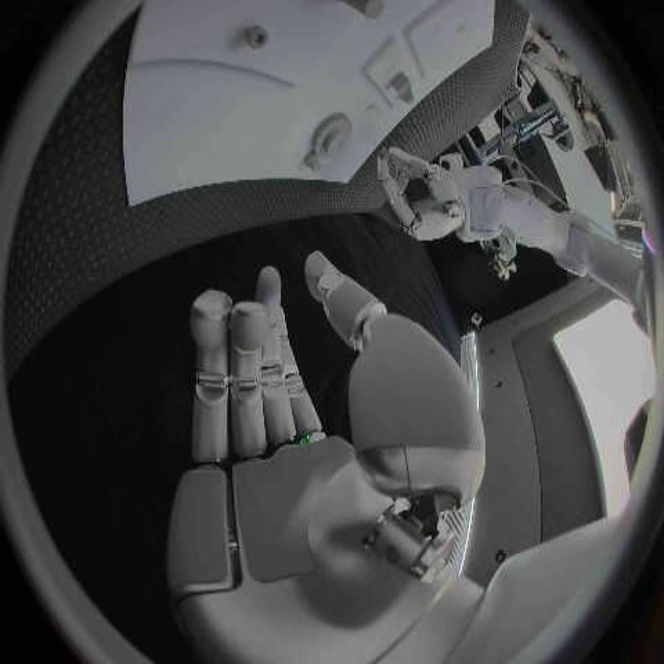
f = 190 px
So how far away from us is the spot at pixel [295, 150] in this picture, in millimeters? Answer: 201 millimeters
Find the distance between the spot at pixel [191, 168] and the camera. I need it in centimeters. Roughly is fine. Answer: 13 centimeters
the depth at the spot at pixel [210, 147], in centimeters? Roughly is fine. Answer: 12 centimeters
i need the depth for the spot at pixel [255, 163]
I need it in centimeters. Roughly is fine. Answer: 18 centimeters
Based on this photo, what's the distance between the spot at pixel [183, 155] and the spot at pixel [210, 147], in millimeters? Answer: 28 millimeters
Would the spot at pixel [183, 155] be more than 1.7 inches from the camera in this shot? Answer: yes
